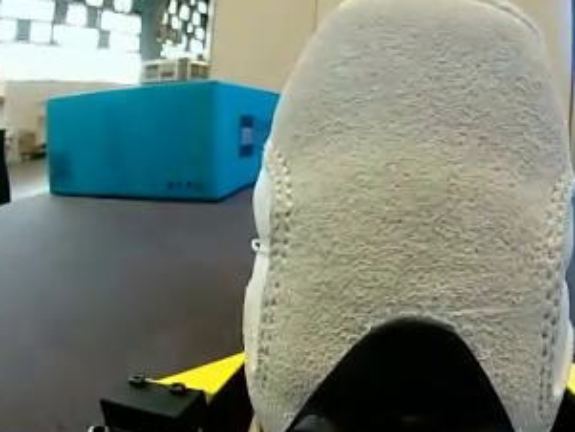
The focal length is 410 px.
Guess how far the spot at [312, 255] is from the lens.
(a) 15 centimetres
(b) 29 centimetres
(c) 55 centimetres
(d) 8 centimetres
(d)
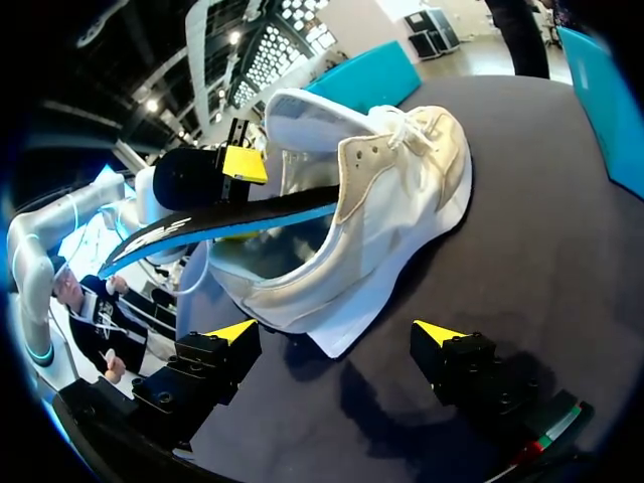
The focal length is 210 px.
Guess how far the spot at [359, 87] is from the lens.
(a) 13 centimetres
(b) 8 centimetres
(c) 20 centimetres
(d) 31 centimetres
(d)
